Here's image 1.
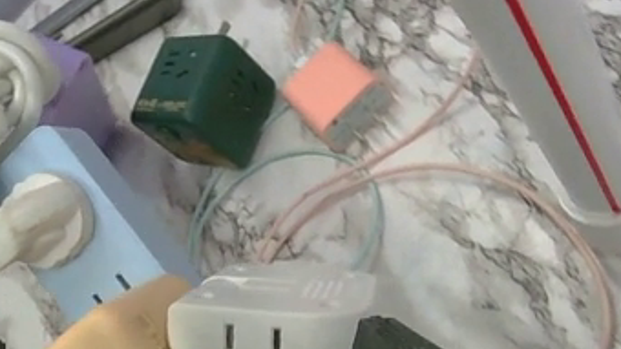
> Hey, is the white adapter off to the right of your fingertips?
Yes.
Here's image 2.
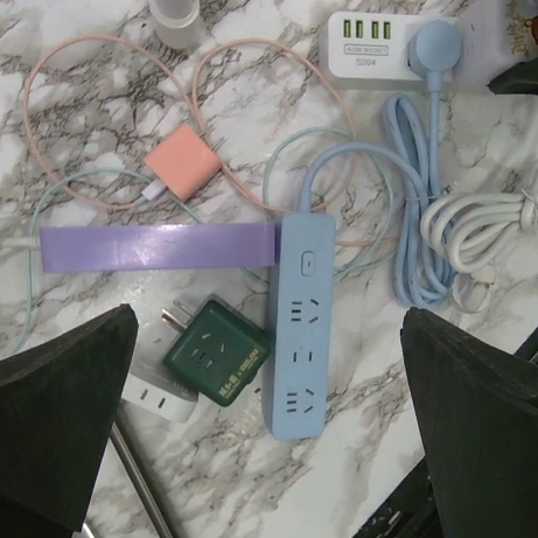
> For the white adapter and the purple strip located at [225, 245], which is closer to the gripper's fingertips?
The purple strip.
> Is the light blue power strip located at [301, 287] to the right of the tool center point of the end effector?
Yes.
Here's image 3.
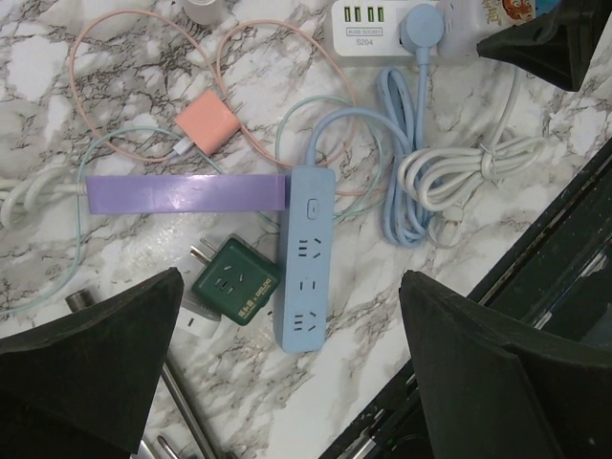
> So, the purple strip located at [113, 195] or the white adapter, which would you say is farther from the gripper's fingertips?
The white adapter.
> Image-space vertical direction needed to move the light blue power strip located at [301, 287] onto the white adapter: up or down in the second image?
Up.
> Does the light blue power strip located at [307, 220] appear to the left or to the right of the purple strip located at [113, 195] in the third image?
Right.
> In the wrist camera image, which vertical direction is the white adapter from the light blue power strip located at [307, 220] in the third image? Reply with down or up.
Up.
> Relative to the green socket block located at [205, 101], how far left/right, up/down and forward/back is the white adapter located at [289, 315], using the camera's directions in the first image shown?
Right: 0.9 inches, down: 3.7 inches and back: 7.9 inches.
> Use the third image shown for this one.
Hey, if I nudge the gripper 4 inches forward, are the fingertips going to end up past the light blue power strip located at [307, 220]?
No.
